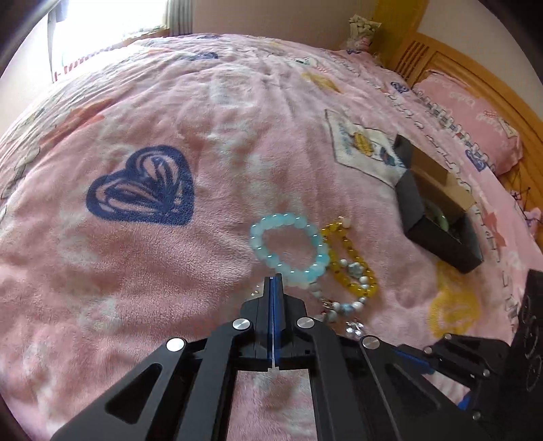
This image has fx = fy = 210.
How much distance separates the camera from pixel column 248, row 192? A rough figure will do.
The camera is 196 mm from pixel column 248, row 192.
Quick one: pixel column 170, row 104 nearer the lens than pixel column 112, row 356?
No
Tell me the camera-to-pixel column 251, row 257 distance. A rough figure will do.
165 mm, roughly.
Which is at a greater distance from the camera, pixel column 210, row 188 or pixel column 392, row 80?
My answer is pixel column 392, row 80.
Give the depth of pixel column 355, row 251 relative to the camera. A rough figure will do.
It's roughly 189 mm from the lens.
